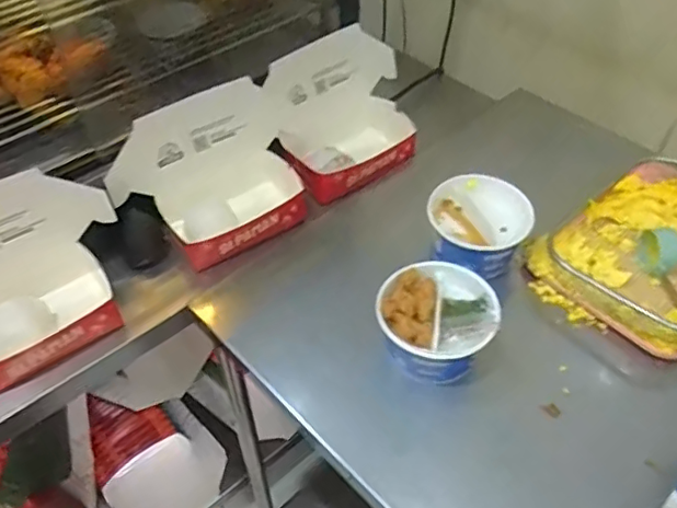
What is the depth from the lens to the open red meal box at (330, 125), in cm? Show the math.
Edge pixels: (309, 44), (376, 179)
Actual span across the view ≈ 22.4 cm
Apparent span = √((376 - 309)² + (179 - 44)²) = 151 px
Focal length ≈ 620 px
Depth = focal length × actual span / apparent span = 620 × 22.4 / 151 = 92.0 cm
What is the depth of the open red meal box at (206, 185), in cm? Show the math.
Edge pixels: (107, 194), (276, 126)
Actual span across the view ≈ 24.7 cm
Apparent span = √((276 - 107)² + (194 - 126)²) = 182 px
Depth = focal length × actual span / apparent span = 620 × 24.7 / 182 = 84.1 cm
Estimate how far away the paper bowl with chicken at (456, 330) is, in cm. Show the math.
Edge pixels: (376, 317), (501, 317)
Actual span across the view ≈ 14.0 cm
Apparent span = 501 - 376 = 125 px
Depth = focal length × actual span / apparent span = 620 × 14.0 / 125 = 69.4 cm
